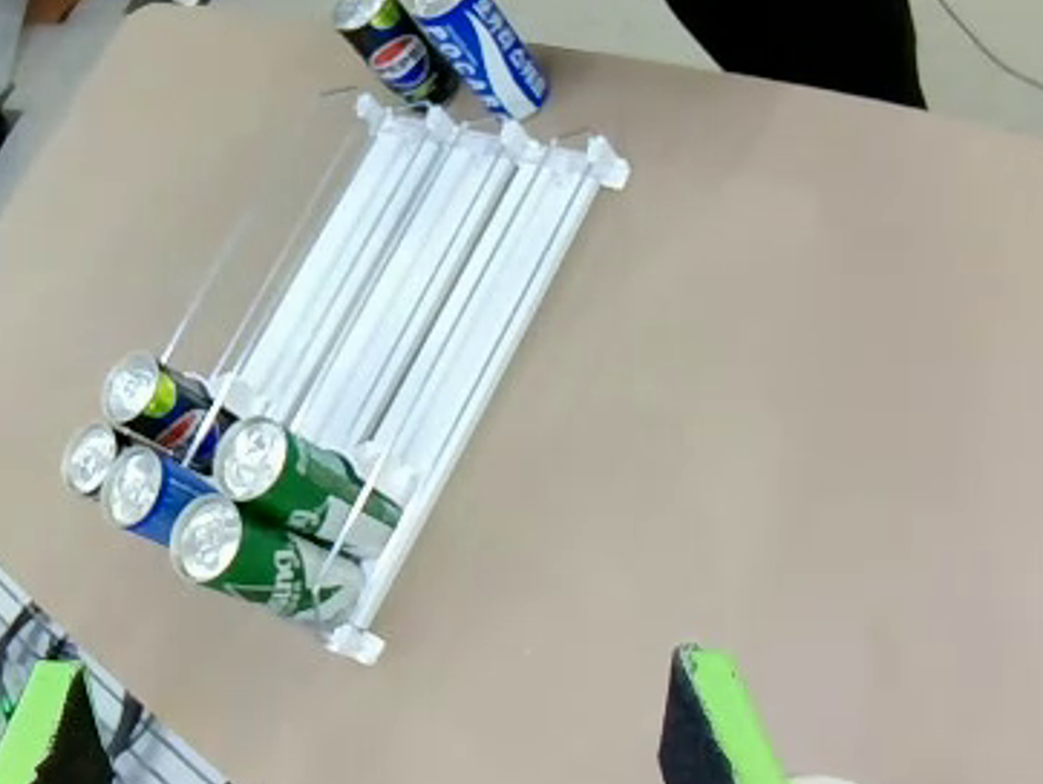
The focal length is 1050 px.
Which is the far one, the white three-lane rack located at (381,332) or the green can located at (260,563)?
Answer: I'd go with the white three-lane rack.
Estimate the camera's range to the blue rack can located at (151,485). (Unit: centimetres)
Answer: Close to 62.0 centimetres.
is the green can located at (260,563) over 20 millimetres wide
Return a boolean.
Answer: true
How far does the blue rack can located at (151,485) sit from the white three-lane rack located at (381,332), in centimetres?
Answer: I'd say 21.6 centimetres.
